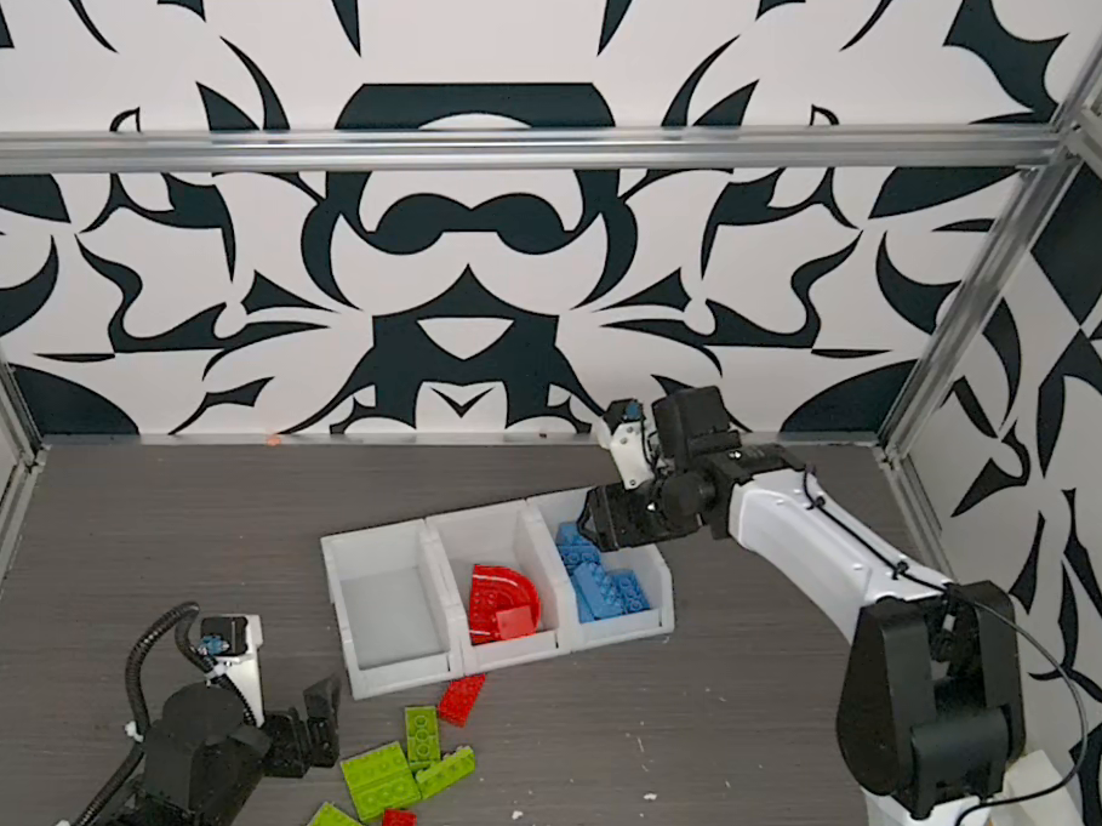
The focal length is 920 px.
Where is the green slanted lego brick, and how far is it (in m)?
(456, 769), 0.929 m
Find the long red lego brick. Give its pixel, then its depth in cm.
(457, 704), 97.9 cm
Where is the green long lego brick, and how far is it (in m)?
(422, 722), 0.948 m
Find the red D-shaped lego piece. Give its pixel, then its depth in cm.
(501, 603), 103.8 cm
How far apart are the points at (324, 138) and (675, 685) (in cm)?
69.9
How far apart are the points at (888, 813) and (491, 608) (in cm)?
49.2
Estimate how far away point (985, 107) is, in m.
0.941
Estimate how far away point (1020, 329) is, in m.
1.050
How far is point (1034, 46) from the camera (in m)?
0.902
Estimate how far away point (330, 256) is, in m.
1.085
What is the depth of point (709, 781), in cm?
94.2
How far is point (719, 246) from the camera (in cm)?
107.4
